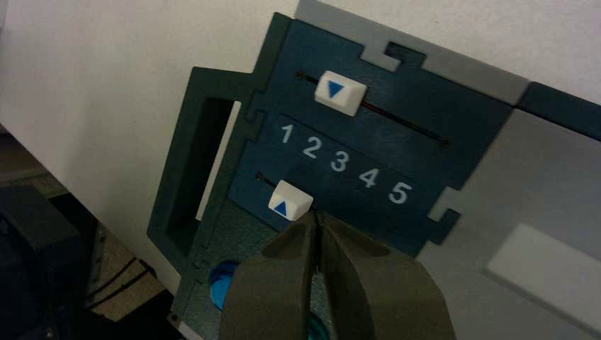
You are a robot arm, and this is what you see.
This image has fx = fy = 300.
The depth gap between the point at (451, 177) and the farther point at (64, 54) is 0.215 metres.
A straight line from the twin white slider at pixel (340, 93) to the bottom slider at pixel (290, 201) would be 0.054 metres long.
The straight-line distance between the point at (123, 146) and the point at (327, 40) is 0.278 metres.
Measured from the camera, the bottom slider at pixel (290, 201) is 0.140 metres away.
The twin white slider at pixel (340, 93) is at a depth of 0.122 metres.
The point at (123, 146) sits 0.323 metres from the camera.
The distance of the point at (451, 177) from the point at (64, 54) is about 0.415 metres.
